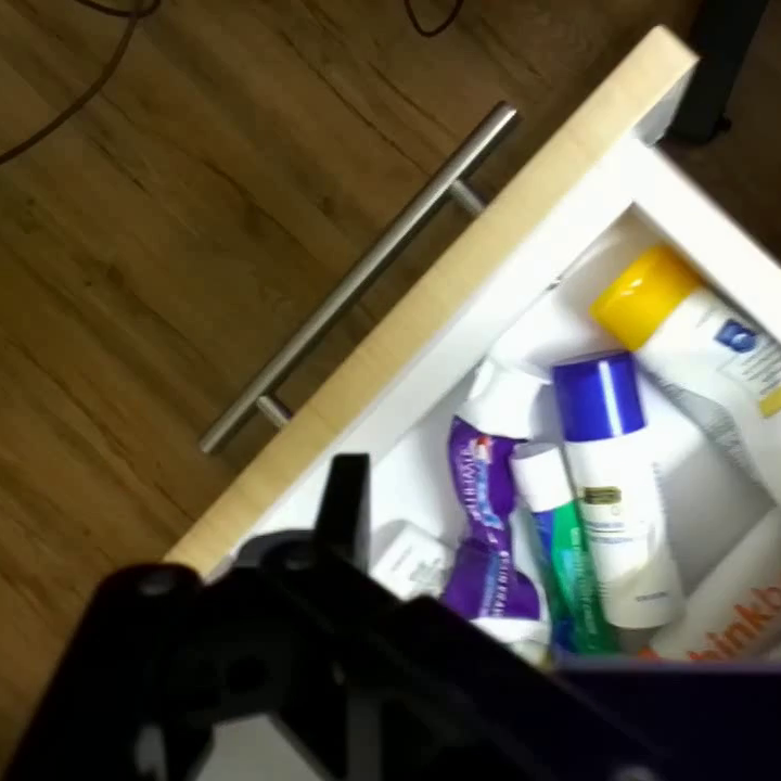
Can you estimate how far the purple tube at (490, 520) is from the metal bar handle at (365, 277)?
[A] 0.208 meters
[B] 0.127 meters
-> [B]
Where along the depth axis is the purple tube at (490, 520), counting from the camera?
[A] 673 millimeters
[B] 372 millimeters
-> [B]
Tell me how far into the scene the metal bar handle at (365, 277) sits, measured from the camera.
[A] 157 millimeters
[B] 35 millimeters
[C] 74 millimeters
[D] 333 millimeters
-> [D]
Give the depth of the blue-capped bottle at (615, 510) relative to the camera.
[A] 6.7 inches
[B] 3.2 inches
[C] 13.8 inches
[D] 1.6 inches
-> [C]
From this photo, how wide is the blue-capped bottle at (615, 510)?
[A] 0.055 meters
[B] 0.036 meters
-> [B]
